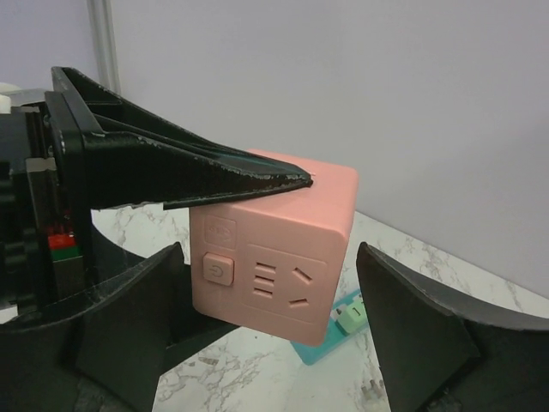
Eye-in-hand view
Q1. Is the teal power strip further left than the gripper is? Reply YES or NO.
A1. NO

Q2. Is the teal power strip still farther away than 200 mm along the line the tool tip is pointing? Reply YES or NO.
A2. NO

